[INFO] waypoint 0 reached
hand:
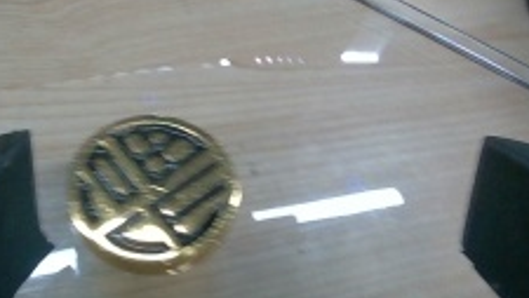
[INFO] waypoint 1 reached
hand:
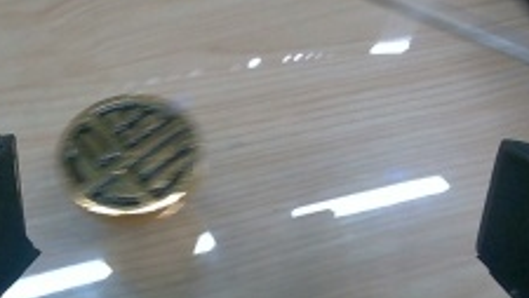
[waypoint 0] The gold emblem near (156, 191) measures 0.032 m across.
